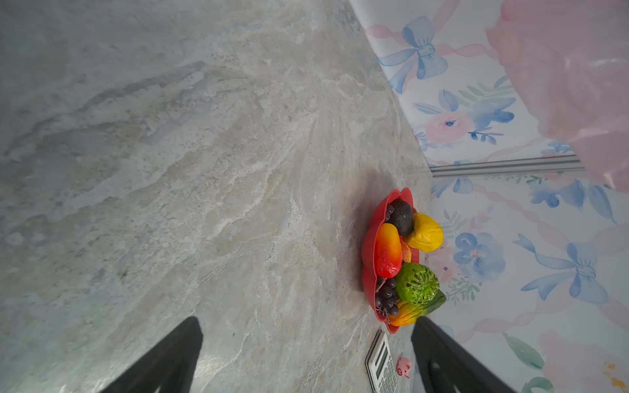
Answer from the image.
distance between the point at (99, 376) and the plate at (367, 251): 31.1 cm.
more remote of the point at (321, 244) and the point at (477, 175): The point at (477, 175).
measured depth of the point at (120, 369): 14.8 cm.
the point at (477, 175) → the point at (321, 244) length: 76.6 cm.
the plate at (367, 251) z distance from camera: 35.1 cm.
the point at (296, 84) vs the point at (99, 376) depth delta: 13.2 cm.
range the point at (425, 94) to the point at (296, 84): 43.0 cm.
